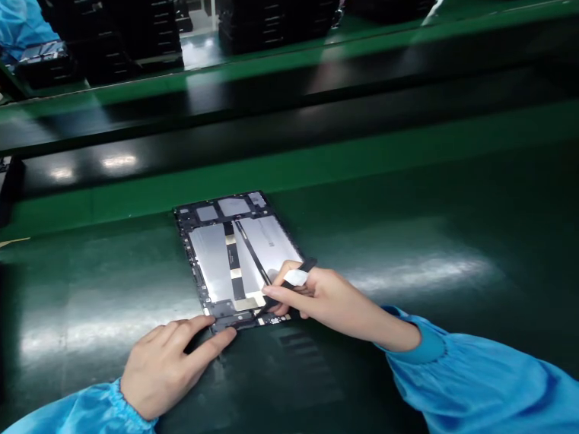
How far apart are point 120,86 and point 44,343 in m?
0.873

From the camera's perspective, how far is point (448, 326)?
1.221 ft

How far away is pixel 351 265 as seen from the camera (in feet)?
1.292

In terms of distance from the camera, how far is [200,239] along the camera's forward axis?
33.8 centimetres

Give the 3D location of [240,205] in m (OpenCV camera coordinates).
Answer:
(-0.074, -0.023, 0.387)

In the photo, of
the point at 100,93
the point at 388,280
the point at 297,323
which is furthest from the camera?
the point at 100,93

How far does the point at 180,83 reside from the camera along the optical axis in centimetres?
69.6

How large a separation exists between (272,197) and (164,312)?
0.968 feet

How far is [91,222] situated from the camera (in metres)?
0.336

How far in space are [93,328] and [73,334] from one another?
2.7cm

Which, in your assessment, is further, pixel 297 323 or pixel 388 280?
pixel 388 280

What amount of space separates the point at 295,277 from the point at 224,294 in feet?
0.319

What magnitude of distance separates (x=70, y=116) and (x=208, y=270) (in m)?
0.831

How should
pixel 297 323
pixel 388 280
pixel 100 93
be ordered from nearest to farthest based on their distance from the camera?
pixel 297 323 < pixel 388 280 < pixel 100 93

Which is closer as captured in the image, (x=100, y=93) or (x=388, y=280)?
(x=388, y=280)

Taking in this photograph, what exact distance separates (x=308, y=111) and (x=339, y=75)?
0.170 m

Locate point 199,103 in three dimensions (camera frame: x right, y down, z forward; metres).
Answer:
(-0.309, -0.557, 0.844)

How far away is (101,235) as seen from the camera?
32.6cm

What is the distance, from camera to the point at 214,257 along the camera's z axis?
325 mm

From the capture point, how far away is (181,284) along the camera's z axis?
313 mm

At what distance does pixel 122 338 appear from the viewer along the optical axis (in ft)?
0.831

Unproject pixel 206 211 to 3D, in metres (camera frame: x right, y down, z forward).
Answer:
(-0.124, -0.012, 0.369)
